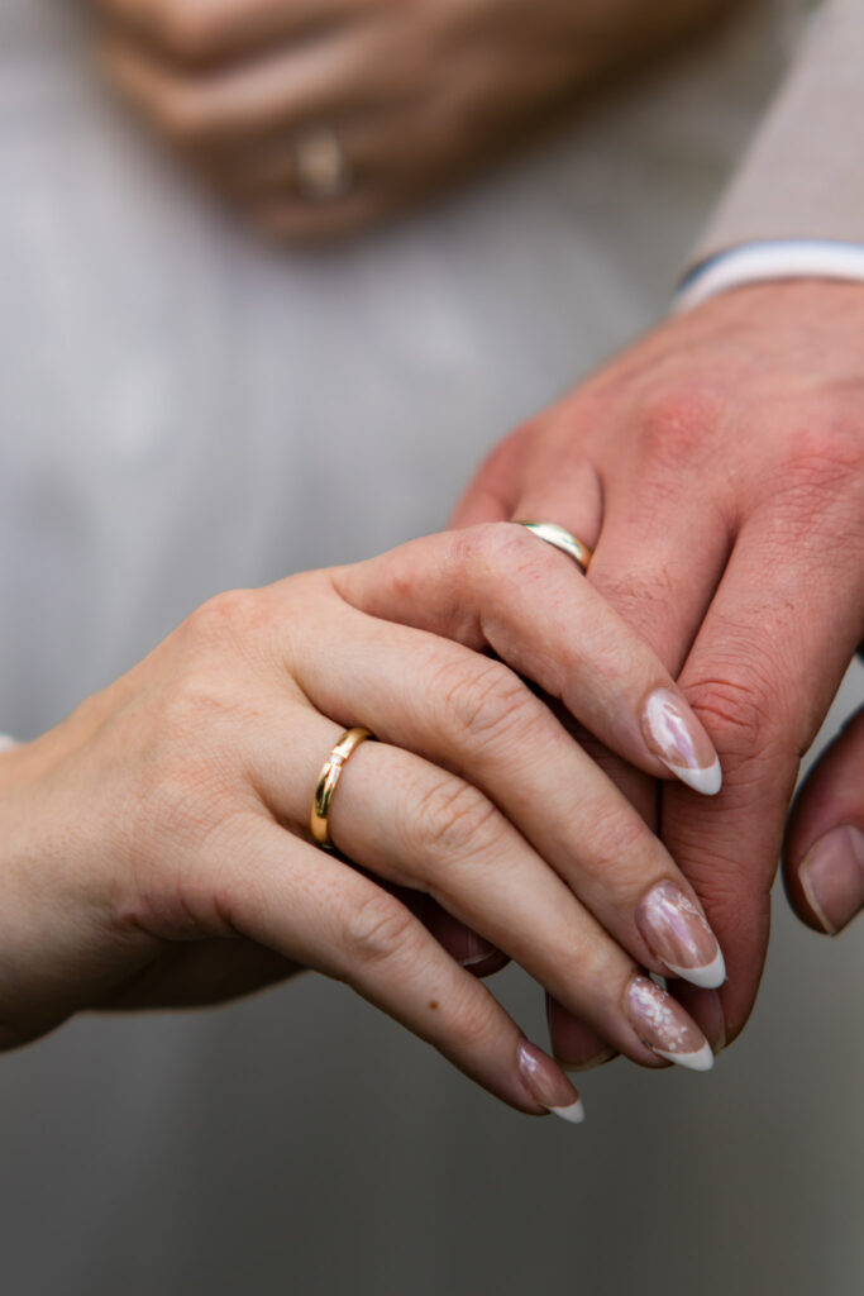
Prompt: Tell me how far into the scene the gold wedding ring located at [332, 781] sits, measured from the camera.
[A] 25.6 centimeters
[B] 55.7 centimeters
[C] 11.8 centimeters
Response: A

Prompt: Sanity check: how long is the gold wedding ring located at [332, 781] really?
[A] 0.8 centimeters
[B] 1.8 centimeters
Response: B

